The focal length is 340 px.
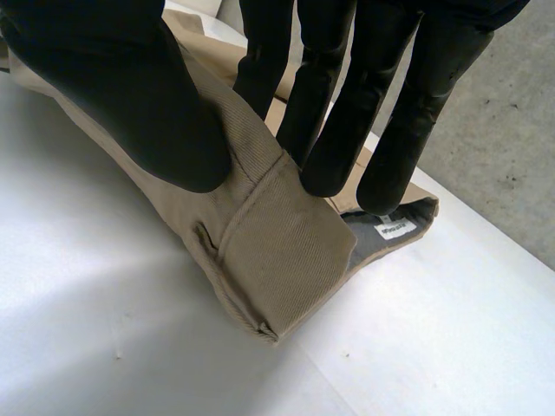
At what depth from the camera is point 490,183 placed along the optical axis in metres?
0.577

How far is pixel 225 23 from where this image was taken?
877mm

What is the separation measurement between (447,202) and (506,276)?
165 mm

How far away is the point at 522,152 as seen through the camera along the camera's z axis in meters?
0.544

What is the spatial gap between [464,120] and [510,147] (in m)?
0.085

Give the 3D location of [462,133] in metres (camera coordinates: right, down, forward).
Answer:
(0.328, -0.126, 0.591)

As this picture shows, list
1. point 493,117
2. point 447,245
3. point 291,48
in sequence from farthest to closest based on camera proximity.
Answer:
point 291,48, point 493,117, point 447,245

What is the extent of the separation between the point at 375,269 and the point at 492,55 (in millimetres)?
489

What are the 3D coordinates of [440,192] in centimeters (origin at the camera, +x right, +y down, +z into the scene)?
(28.3, -2.1, 57.9)

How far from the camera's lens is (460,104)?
1.928ft

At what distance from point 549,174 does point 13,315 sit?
2.190 ft

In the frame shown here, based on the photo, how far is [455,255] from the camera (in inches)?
14.91

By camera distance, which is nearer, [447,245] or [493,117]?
[447,245]

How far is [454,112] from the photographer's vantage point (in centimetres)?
59.4

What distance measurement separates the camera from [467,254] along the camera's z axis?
398mm

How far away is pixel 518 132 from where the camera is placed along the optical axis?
21.38 inches

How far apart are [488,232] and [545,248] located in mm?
113

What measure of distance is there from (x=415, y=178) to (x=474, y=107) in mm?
158

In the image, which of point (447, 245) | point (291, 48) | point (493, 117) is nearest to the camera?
point (447, 245)

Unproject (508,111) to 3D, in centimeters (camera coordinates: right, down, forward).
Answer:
(37.9, -15.2, 54.7)

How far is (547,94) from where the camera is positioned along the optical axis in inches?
20.27
